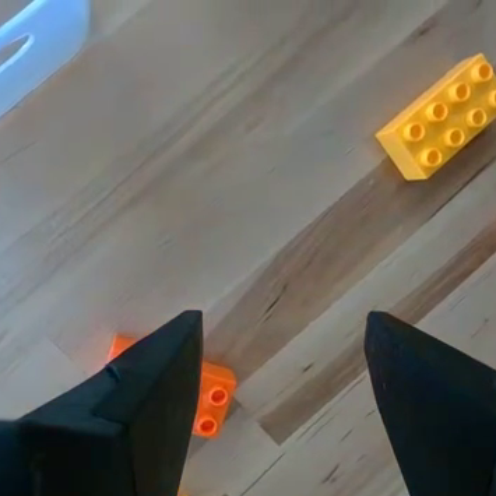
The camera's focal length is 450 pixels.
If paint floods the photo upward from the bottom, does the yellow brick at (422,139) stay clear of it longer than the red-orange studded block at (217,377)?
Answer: Yes.
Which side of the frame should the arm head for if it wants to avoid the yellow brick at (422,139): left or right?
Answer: Left.
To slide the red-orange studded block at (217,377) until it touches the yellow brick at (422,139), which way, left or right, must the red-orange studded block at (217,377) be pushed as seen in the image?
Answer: Right.
